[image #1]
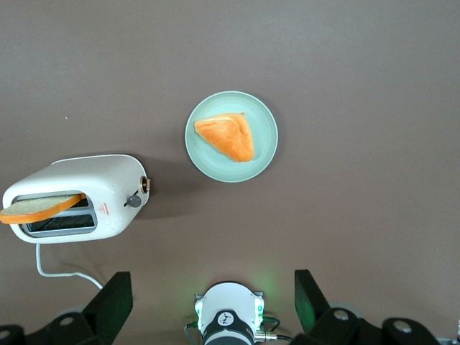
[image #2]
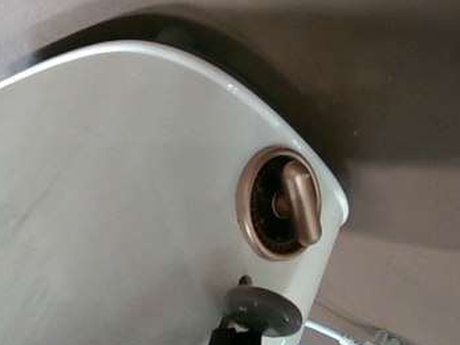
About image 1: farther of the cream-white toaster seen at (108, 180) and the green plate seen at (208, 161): the green plate
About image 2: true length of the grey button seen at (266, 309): 2.3 centimeters
